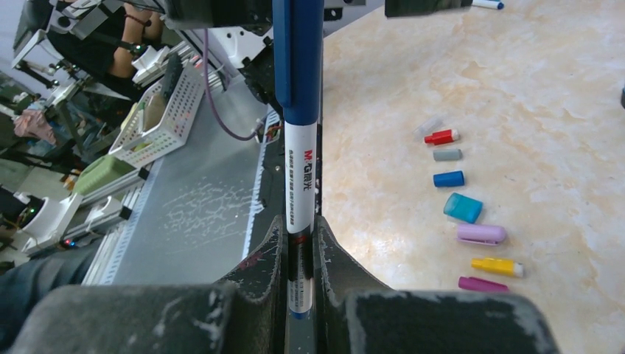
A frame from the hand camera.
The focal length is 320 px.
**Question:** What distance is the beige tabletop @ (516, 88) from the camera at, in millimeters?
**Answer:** 390 millimeters

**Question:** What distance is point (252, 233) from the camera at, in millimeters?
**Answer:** 491 millimeters

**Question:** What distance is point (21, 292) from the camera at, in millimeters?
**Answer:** 819 millimeters

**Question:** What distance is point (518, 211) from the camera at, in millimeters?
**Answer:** 312 millimeters

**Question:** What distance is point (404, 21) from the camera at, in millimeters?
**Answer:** 608 millimeters

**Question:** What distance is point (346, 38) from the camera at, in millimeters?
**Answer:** 686 millimeters

